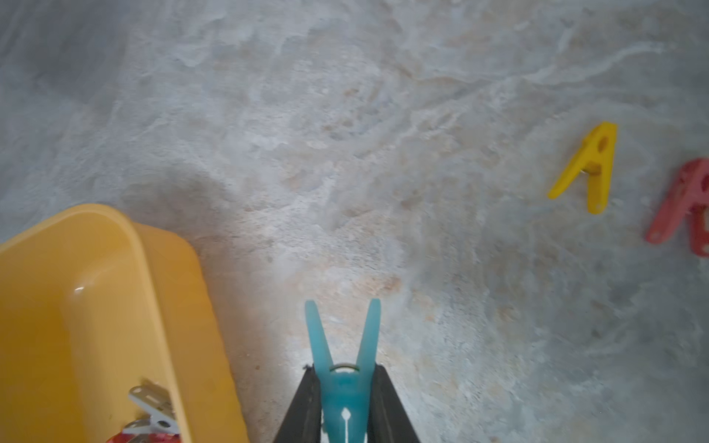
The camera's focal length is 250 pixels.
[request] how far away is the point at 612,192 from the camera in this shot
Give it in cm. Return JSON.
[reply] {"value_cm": 17.1}
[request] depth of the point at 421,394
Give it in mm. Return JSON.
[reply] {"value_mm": 180}
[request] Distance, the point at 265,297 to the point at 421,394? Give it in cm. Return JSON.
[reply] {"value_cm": 13.8}
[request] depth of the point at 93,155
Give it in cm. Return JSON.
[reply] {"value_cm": 25.9}
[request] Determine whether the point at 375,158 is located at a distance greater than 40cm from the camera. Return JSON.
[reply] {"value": false}
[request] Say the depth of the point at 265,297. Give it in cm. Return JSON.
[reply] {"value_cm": 20.8}
